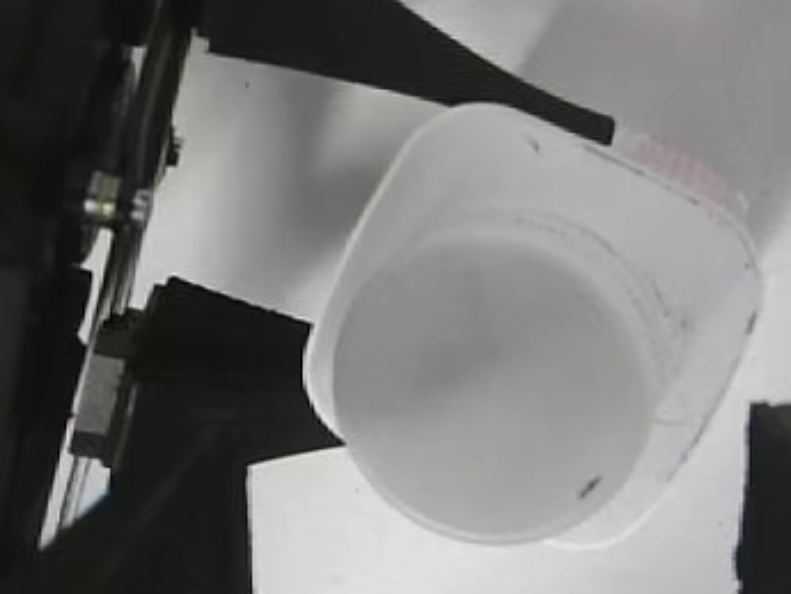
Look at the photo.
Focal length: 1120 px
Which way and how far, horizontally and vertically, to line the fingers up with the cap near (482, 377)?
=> Move 1 mm to the left and 6 mm up.
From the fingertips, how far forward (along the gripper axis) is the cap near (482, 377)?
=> Still 15 mm.
